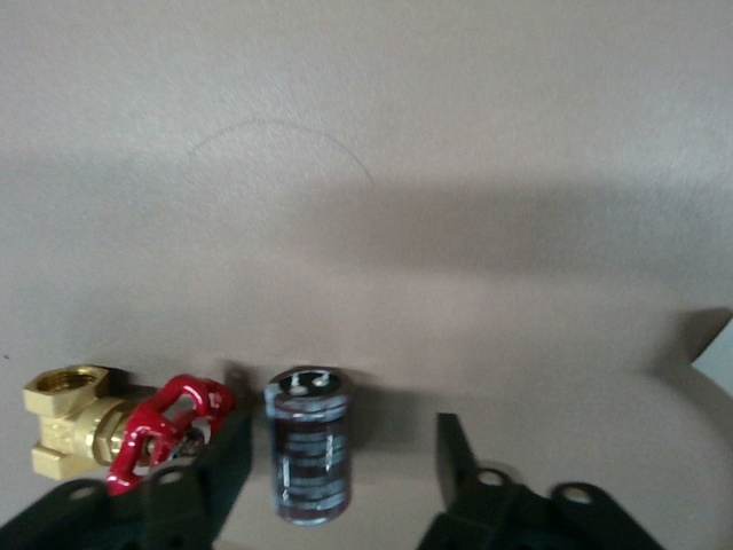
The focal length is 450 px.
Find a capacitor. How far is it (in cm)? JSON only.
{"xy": [306, 398], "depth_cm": 14.4}
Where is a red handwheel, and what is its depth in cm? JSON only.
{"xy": [146, 424], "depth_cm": 13.2}
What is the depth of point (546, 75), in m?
0.140
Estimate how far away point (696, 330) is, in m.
0.153
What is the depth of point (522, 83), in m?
0.141
